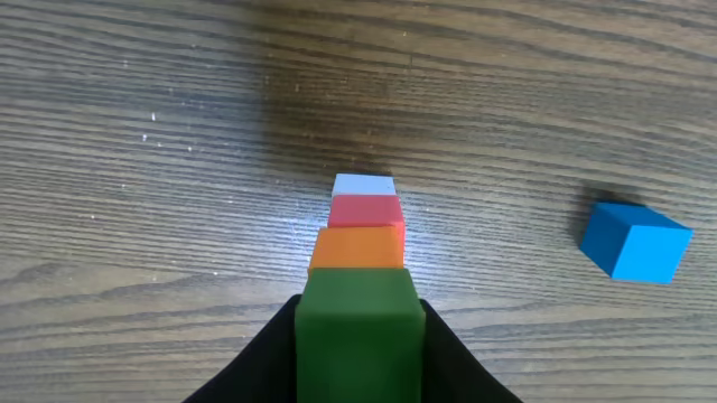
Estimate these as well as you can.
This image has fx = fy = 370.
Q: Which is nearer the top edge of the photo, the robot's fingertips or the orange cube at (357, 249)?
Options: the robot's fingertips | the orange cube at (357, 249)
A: the orange cube at (357, 249)
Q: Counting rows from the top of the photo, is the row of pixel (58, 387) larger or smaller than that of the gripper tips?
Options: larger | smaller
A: larger
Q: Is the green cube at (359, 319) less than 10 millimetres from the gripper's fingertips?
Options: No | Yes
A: No
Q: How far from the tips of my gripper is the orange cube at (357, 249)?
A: 1.9 centimetres
